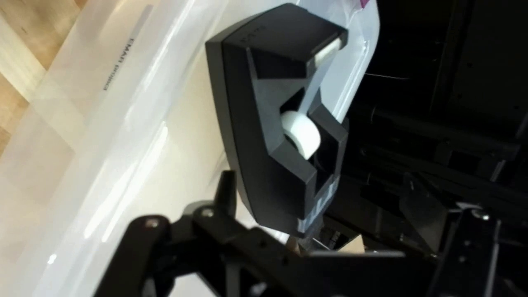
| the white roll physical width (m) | 0.02 |
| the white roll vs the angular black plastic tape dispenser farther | white roll |
